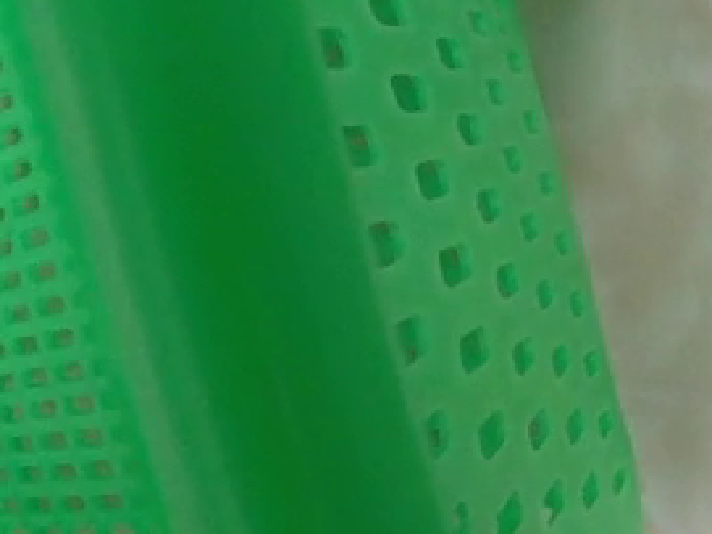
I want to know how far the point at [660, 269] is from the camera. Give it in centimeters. 14.7
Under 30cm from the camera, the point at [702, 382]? yes
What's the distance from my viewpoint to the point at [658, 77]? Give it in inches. 5.5
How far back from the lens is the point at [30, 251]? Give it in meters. 0.198
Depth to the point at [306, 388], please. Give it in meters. 0.054
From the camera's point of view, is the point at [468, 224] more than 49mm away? yes
